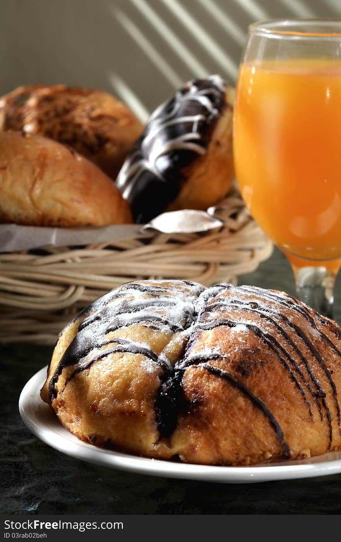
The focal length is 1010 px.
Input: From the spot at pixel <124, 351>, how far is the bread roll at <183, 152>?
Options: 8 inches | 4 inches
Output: 8 inches
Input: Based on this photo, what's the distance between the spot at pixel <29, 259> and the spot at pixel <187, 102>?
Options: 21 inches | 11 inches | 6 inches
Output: 6 inches
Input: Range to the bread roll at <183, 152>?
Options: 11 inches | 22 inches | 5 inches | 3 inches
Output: 22 inches
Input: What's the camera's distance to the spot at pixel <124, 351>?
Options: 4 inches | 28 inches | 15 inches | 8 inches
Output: 15 inches
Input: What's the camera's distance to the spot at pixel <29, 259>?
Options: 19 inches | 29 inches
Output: 19 inches
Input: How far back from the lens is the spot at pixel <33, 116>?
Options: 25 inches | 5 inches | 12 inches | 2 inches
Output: 25 inches
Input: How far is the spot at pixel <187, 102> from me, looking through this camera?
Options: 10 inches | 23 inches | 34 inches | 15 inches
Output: 23 inches
